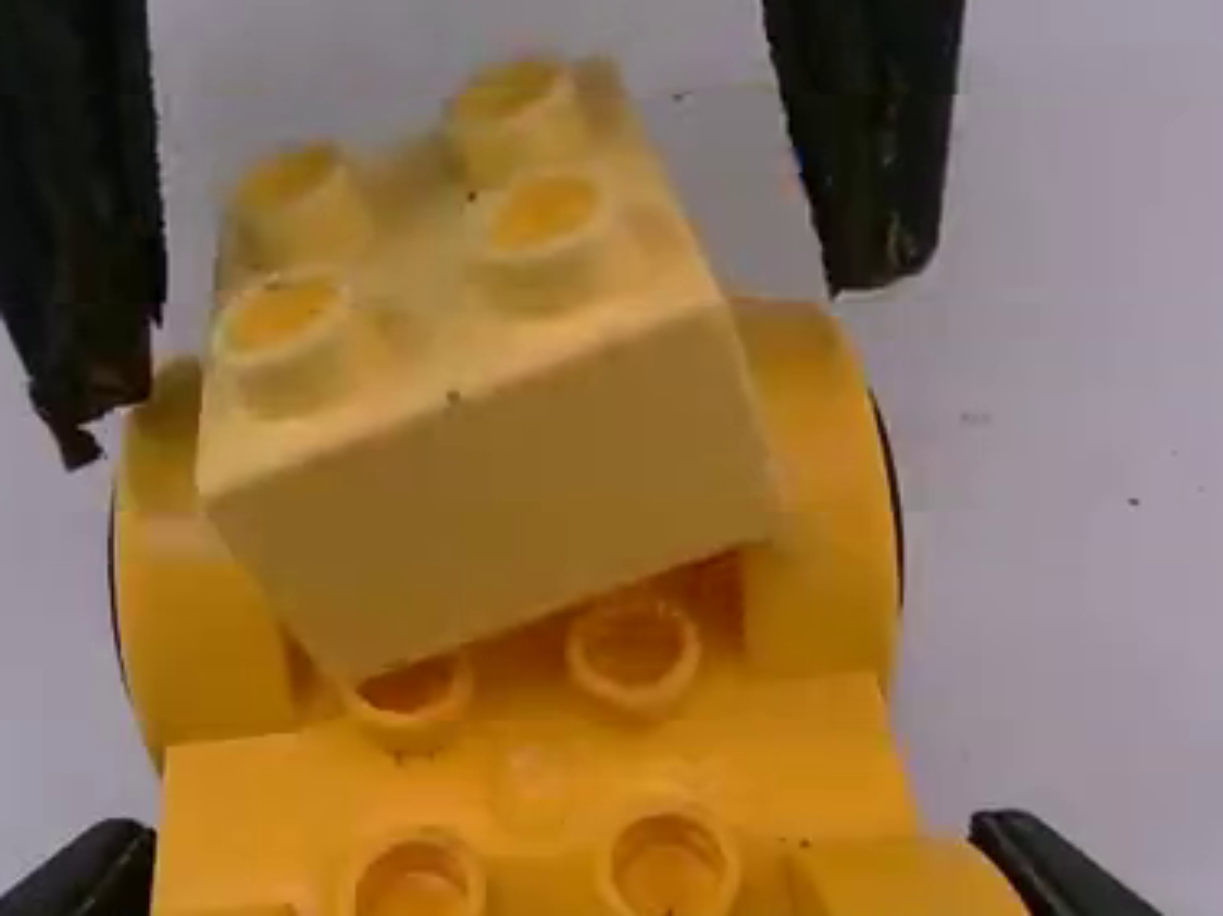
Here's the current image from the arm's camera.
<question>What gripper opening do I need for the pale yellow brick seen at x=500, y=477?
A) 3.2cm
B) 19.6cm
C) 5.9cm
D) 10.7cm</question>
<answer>A) 3.2cm</answer>
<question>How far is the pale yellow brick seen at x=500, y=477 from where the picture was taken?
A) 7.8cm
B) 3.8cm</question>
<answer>A) 7.8cm</answer>
